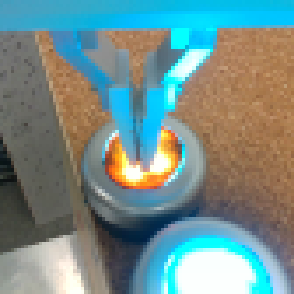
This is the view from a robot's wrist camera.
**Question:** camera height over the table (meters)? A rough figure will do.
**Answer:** Approx. 0.19 meters

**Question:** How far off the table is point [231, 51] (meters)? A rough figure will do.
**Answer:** Approx. 0.00 meters

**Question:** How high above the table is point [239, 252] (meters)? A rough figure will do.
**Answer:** Approx. 0.04 meters

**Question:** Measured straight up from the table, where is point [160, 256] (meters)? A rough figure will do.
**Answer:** Approx. 0.04 meters

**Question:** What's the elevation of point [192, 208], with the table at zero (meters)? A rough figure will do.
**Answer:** Approx. 0.02 meters

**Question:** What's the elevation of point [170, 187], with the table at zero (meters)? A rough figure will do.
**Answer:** Approx. 0.04 meters

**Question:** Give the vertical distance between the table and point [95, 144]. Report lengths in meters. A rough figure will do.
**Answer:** Approx. 0.04 meters

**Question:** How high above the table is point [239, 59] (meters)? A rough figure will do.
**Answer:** Approx. 0.00 meters

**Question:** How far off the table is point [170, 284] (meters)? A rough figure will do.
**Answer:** Approx. 0.04 meters

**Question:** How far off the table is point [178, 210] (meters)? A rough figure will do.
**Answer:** Approx. 0.03 meters

